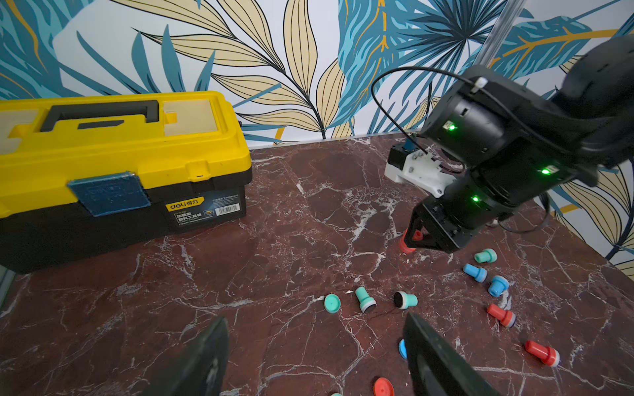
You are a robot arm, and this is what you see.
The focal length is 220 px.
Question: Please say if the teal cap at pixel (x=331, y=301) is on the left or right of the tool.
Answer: Right

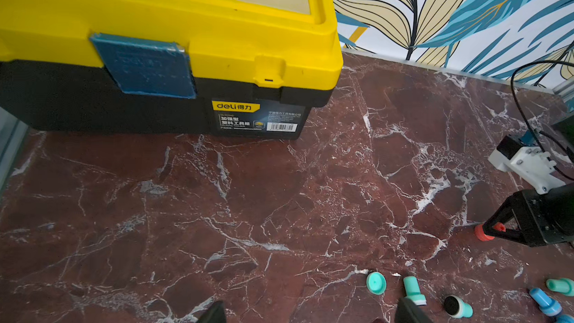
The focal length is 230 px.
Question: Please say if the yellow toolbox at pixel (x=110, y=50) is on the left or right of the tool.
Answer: Left

